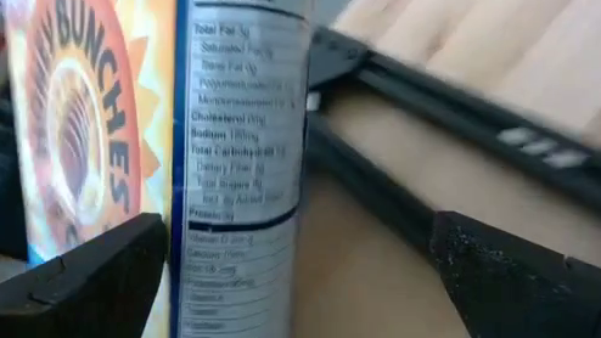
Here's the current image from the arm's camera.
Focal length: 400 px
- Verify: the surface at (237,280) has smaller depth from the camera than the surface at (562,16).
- yes
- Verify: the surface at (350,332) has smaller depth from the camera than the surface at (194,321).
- no
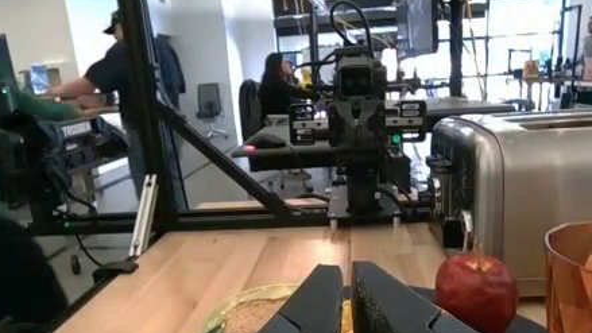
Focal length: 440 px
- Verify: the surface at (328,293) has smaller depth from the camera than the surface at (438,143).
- yes
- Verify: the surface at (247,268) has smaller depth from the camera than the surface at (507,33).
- yes
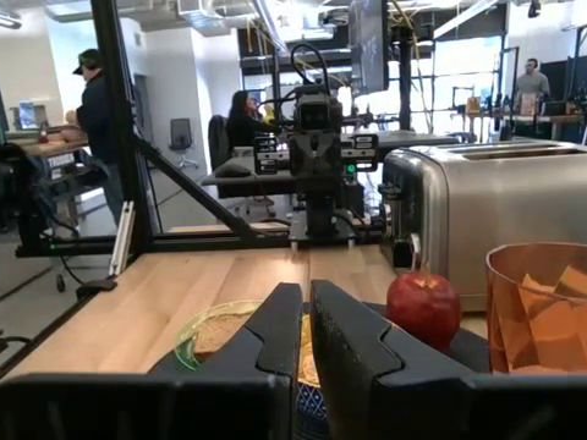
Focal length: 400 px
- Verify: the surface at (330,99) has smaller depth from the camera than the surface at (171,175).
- yes
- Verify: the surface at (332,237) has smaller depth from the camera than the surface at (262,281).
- no
